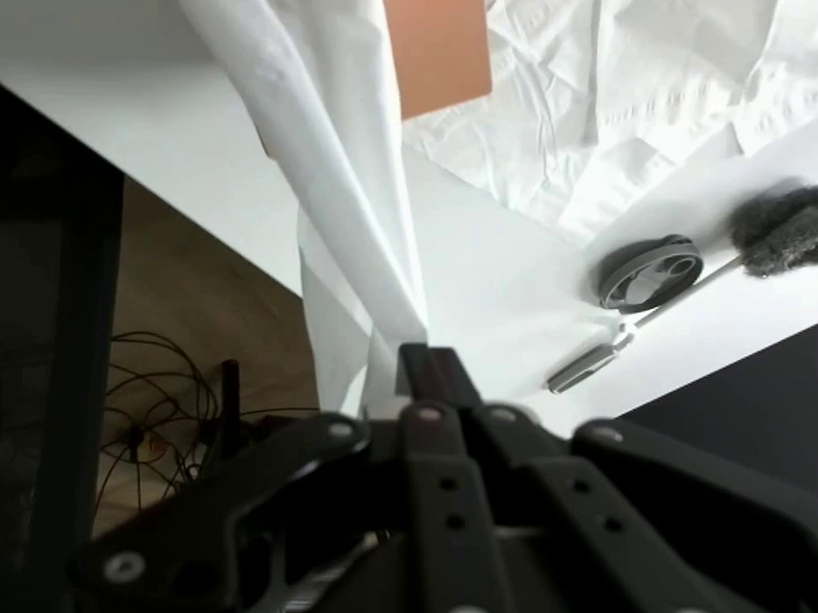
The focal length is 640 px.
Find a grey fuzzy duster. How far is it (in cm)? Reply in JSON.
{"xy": [800, 228], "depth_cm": 50.9}
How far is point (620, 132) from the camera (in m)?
0.477
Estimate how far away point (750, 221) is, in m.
0.544
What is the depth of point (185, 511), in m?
0.097
